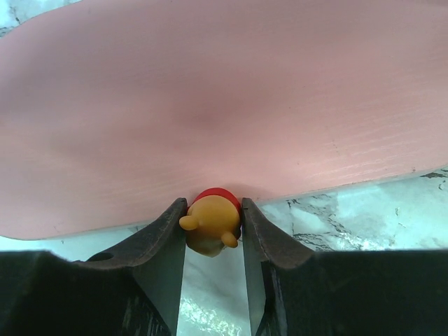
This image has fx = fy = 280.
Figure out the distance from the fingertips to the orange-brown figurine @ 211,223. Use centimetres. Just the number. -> 2.5
